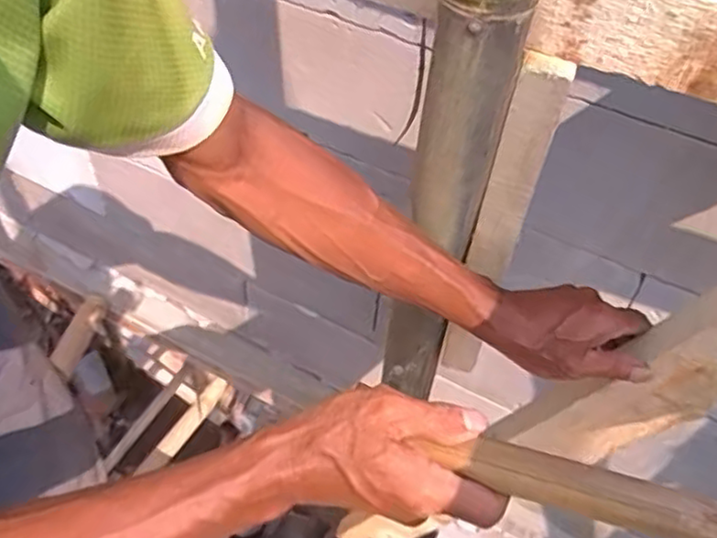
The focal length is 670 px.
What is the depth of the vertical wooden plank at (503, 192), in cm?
54.6
